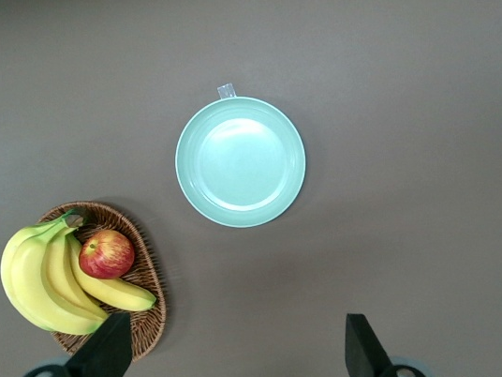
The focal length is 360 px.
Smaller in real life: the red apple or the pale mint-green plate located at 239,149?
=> The red apple
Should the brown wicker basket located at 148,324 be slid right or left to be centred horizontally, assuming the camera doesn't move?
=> Right
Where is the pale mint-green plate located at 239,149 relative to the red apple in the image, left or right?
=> Right
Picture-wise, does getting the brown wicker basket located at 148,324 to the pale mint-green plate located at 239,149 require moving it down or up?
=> Up
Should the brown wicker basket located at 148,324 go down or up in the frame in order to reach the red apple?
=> Up
